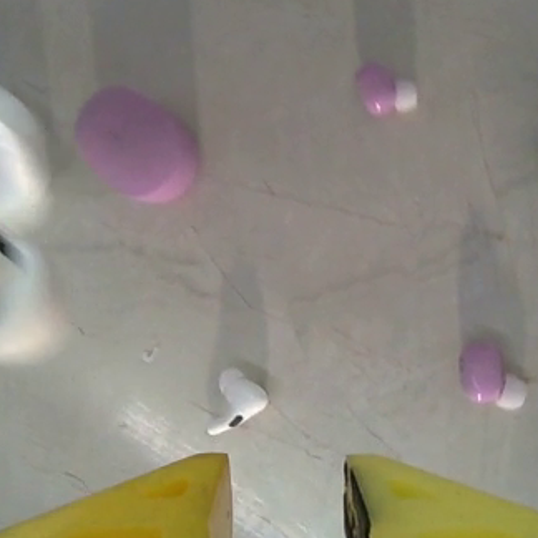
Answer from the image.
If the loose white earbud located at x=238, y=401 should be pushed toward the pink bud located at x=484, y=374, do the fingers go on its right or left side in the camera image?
left
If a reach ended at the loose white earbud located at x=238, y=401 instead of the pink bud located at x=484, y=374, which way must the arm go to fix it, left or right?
right
